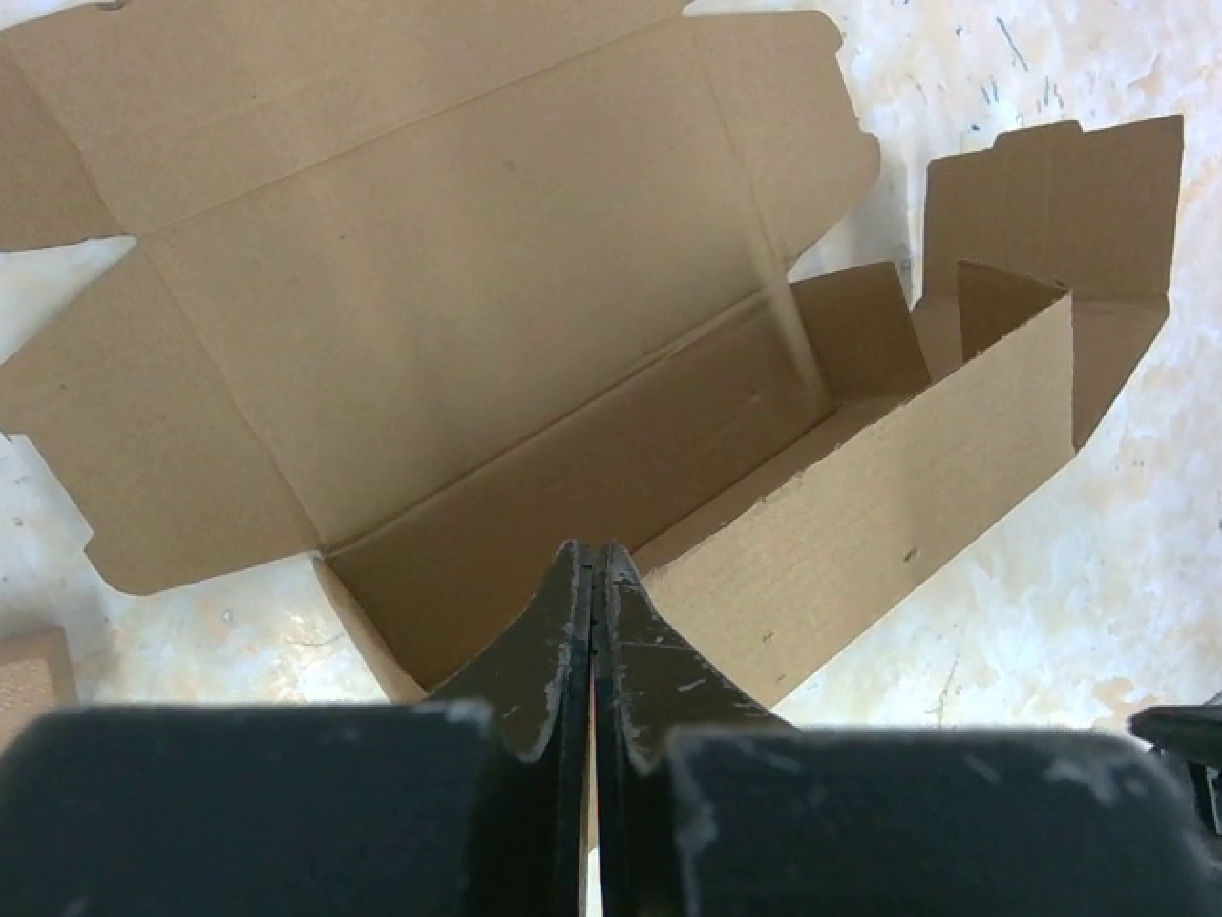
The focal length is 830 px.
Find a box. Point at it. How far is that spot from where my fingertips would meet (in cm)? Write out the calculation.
Where the fingertips would meet: pixel (594, 565), depth: about 14.9 cm
Box: pixel (447, 344), depth: about 23.0 cm
Forward = object depth - fingertip depth = 23.0 - 14.9 = 8.1 cm
Right of the fingertips: about -4.1 cm
Down from the fingertips: about -5.1 cm
Total distance = sqrt(forward^2 + right^2 + down^2) = sqrt(8.1^2 + (-4.1)^2 + (-5.1)^2) = 10.4 cm
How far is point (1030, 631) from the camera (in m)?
0.348
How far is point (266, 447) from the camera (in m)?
0.213
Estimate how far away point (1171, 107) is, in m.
0.361
